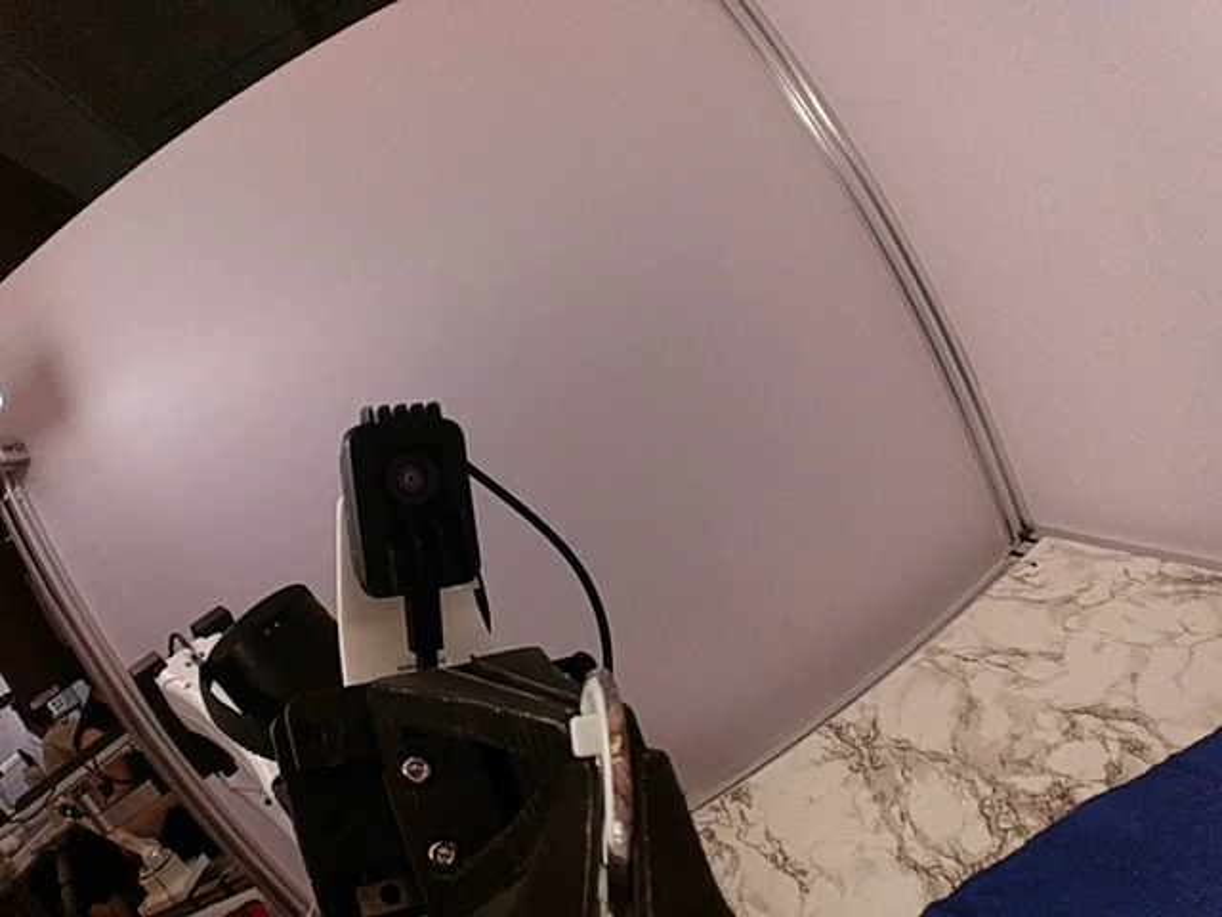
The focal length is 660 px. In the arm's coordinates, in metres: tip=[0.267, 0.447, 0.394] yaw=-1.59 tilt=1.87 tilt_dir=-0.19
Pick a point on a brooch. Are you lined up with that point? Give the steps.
Brooch: pixel (611, 765)
Where the gripper would land if lowered straight down: below the image
Error right in the image ~ 0.006 m
Error up in the image ~ -0.008 m, after correcting for the viewing angle (in raw pixels, the point is above the landing spot)
Image right, in the arm's axes = (cos(yaw), sin(yaw)) = (cos(-1.59), sin(-1.59)) = (-0.019, -1.000)
Image up, in the arm's axes = (-sin(yaw), cos(yaw)) = (1.000, -0.019)
Move = error right * image right + error up * image up = 0.006 * (-0.019, -1.000) + (-0.008) * (1.000, -0.019) = (-0.008, -0.006) m
New position = tip + move = (0.267, 0.447) + (-0.008, -0.006) = (0.259, 0.441) m
Distance to move = sqrt((-0.008)**2 + (-0.006)**2) = 0.010 m
Lined up (within 0.02 m)? 0.010 < 0.02, so yes
